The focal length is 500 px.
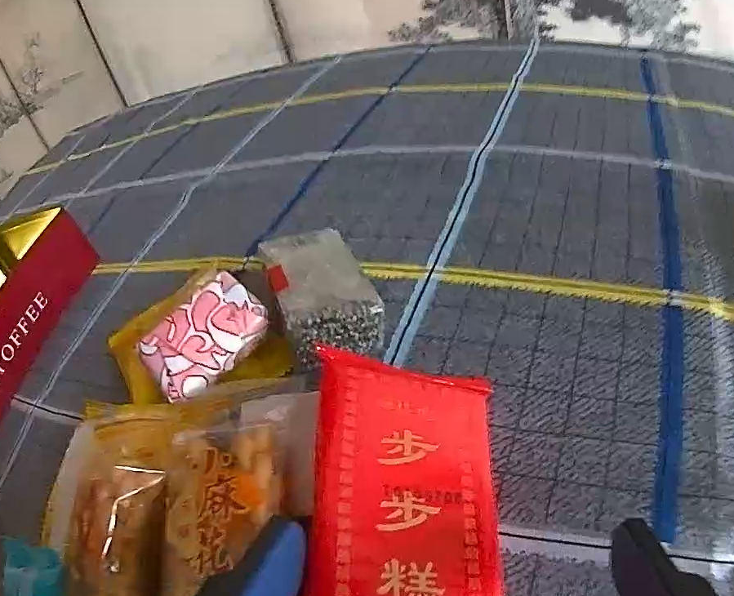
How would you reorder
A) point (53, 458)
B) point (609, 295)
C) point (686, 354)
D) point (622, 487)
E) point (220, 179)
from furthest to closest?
point (220, 179)
point (53, 458)
point (609, 295)
point (686, 354)
point (622, 487)

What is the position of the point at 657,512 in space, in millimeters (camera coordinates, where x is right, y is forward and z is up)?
(86, 121, -62)

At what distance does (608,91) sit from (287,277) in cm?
28.4

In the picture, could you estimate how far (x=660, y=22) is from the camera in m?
0.709

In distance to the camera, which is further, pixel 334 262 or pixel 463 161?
pixel 463 161

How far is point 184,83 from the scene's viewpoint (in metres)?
1.128

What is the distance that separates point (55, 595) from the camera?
12.2cm

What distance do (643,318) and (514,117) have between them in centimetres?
19.1

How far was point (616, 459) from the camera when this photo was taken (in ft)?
0.454

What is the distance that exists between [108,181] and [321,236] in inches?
13.70

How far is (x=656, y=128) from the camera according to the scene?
0.274 m

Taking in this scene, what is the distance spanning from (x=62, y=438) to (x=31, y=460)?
2.6 cm

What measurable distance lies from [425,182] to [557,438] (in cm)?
17.0

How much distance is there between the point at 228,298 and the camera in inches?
7.42

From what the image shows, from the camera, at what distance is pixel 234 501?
0.127m

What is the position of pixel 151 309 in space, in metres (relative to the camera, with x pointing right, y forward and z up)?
(-0.116, 0.253, -0.002)

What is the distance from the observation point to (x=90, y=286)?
31.2cm

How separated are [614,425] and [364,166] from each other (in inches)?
8.57

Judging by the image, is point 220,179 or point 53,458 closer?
point 53,458

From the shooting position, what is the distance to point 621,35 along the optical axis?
75.3 cm

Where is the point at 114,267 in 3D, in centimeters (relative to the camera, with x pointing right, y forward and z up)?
(-17.5, 31.6, 2.7)

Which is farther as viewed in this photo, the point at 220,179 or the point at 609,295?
the point at 220,179

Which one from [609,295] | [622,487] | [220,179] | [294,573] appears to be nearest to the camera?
[294,573]
